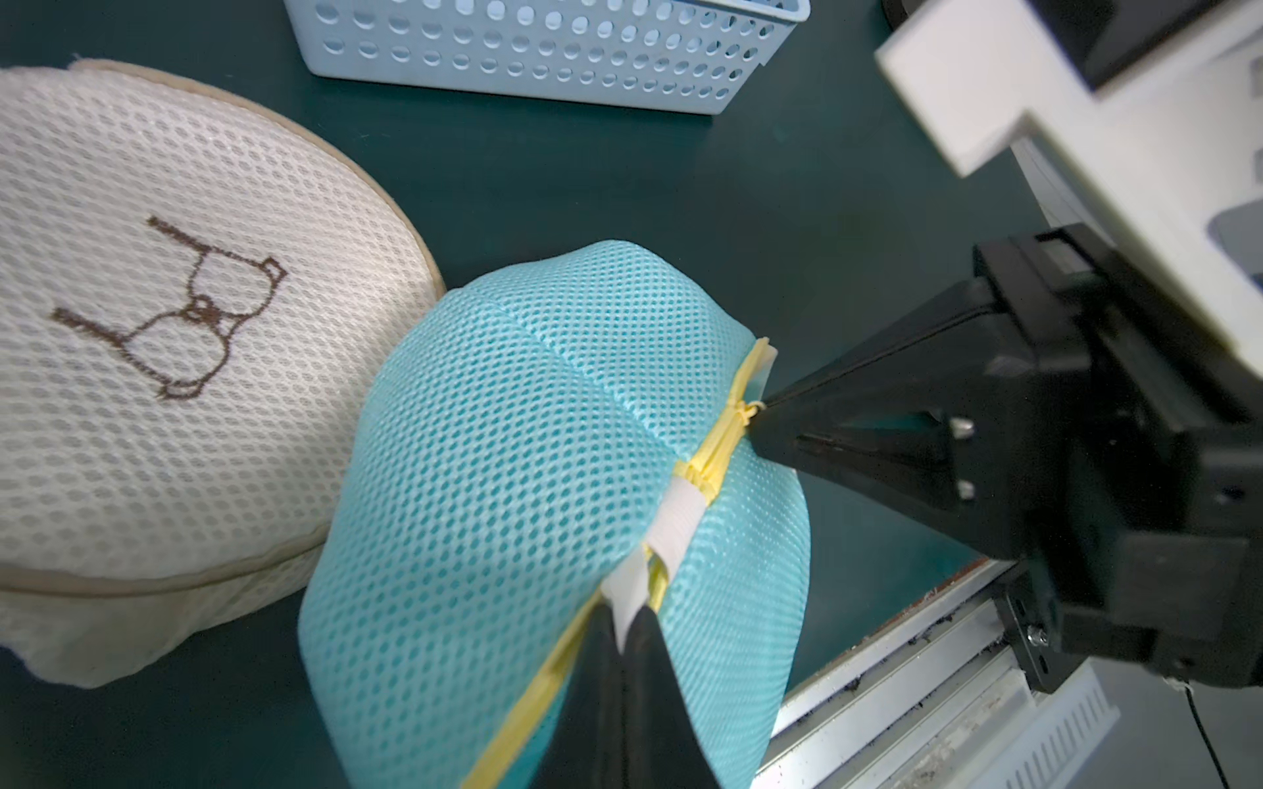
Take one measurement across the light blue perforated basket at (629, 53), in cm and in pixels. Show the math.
Real size ≈ 26.4 cm
Opposite edges: (303, 57), (771, 57)
Apparent size = 771 - 303 = 468 px
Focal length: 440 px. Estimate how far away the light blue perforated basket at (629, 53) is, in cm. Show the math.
Distance from the camera = focal length · real size / apparent size = 440 · 26.4 / 468 = 24.8 cm
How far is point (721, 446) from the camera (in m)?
0.129
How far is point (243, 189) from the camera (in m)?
0.158
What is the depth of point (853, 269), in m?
0.358
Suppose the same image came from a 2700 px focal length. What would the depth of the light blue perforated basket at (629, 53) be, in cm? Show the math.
Distance from the camera = focal length · real size / apparent size = 2700 · 26.4 / 468 = 152.3 cm
